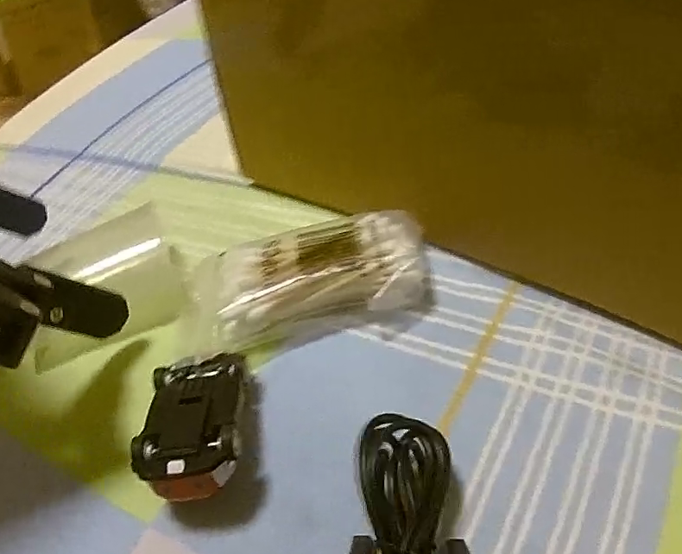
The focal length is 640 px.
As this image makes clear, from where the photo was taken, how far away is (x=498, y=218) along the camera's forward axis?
0.770 ft

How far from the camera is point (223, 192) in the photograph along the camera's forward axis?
0.33 m

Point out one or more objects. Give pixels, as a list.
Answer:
- coiled black cable (403,468)

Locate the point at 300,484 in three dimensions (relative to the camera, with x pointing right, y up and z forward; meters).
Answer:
(-0.013, -0.063, 0.192)

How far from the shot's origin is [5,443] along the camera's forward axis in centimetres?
22.0

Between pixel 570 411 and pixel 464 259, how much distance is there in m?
0.08

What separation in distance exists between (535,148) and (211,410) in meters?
0.13

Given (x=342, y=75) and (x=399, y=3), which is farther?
(x=342, y=75)

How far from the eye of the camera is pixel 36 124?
0.45m

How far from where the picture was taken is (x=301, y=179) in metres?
0.30

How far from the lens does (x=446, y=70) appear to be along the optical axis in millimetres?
207

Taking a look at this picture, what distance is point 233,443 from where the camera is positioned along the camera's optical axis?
18.0 cm

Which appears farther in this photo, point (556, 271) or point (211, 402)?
point (556, 271)

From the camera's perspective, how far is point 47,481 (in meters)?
0.20

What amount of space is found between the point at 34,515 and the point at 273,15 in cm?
20.3

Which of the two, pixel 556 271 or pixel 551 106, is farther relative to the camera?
pixel 556 271

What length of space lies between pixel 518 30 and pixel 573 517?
0.480 ft

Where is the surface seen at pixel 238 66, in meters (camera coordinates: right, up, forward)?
(-0.046, 0.094, 0.274)
